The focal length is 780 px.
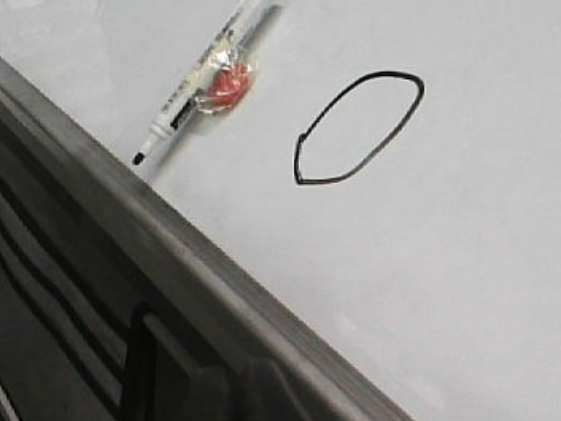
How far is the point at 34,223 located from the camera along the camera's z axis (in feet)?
2.346

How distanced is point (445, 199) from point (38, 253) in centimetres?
47.8

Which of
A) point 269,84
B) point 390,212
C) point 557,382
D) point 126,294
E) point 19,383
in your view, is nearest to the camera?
point 557,382

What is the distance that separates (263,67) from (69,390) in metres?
0.393

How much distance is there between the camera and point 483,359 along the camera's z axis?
30.1 centimetres

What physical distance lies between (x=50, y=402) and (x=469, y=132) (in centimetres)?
55.9

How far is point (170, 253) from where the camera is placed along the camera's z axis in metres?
0.420

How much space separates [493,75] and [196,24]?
22.5cm

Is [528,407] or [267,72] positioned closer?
[528,407]

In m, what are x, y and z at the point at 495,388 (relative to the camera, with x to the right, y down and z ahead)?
(0.079, 0.066, 0.294)

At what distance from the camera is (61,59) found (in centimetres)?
59.6

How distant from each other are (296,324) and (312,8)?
0.637ft

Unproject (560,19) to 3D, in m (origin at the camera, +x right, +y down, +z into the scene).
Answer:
(0.122, -0.084, 0.351)

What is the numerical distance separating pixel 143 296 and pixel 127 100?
0.457 ft

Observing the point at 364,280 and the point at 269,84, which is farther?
the point at 269,84

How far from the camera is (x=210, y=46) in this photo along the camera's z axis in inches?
17.77

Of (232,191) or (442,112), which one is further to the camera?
(232,191)

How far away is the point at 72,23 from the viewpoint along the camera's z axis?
612 mm

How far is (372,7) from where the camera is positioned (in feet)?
1.389

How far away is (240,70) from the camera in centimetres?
45.3

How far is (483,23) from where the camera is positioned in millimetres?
375

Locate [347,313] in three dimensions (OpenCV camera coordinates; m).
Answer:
(0.029, 0.046, 0.345)

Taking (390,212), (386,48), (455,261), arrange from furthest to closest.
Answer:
(386,48) → (390,212) → (455,261)
